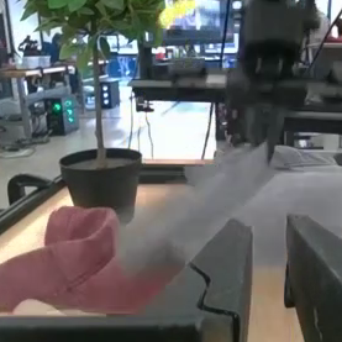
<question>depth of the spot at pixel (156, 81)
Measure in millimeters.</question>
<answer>Approx. 1367mm.</answer>
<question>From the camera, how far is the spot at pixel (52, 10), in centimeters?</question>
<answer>Approx. 52.0cm.</answer>
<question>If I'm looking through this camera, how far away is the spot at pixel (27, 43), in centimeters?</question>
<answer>Approx. 492.1cm.</answer>
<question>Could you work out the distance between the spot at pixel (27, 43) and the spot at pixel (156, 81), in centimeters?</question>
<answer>Approx. 408.2cm.</answer>
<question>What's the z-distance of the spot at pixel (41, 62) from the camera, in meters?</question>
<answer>Approx. 4.983m.</answer>
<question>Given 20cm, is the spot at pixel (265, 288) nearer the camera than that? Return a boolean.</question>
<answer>False</answer>
